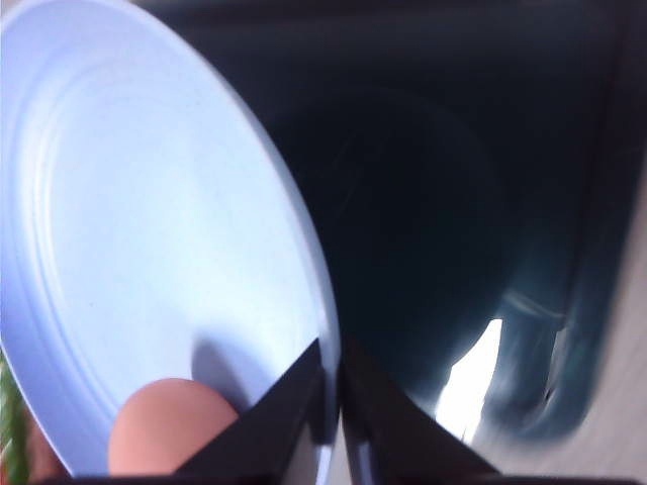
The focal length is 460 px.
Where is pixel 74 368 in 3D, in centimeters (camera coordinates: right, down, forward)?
(-12.1, 6.0, 21.5)

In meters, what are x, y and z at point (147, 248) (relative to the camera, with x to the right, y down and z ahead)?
(-0.070, 0.003, 0.173)

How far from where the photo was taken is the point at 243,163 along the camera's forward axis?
0.429 feet

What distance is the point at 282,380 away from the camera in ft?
0.317

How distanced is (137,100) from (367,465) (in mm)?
128

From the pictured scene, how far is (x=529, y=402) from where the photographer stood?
6.52 inches

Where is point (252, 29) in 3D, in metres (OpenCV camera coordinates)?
(-0.036, -0.095, 0.207)

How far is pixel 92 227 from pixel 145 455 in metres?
0.091

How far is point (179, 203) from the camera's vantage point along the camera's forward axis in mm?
156

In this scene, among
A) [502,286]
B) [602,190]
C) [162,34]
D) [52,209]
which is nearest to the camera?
[162,34]

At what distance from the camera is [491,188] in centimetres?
16.3

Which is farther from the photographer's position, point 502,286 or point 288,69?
point 288,69

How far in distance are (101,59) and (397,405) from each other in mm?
137

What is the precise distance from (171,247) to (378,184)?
8.3cm

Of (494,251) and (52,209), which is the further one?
(52,209)

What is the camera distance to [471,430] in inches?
7.15

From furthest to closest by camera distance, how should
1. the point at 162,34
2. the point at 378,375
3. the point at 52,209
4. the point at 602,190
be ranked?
the point at 52,209 → the point at 602,190 → the point at 162,34 → the point at 378,375

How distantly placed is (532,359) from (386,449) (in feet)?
0.368

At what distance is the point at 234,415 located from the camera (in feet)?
0.539

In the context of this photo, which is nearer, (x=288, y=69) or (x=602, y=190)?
(x=602, y=190)

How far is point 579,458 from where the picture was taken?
162 mm

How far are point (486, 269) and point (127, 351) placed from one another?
5.95 inches

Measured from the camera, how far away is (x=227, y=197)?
0.460 ft
